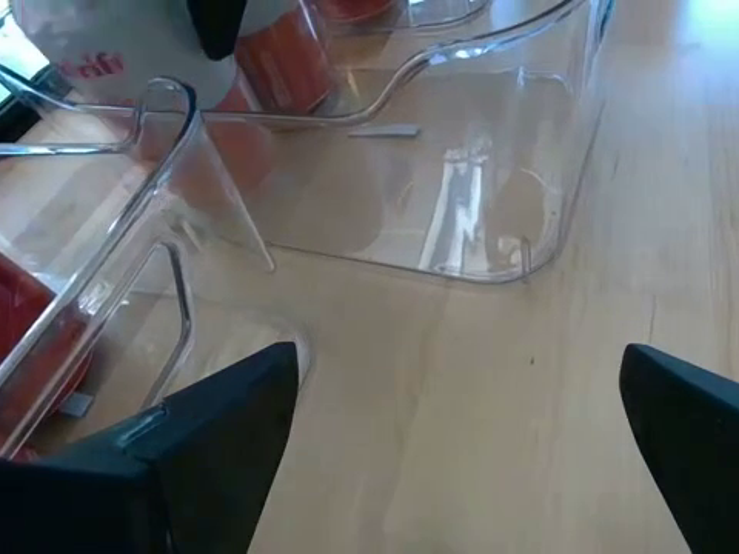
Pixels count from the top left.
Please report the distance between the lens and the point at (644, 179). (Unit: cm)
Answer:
20.2 centimeters
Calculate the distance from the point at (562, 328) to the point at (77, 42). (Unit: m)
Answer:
0.210 meters
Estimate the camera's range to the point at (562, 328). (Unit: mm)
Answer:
173 millimeters
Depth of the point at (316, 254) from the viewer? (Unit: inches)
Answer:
9.1 inches
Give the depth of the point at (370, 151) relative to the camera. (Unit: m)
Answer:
0.268 meters
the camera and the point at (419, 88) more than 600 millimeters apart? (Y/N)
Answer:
N
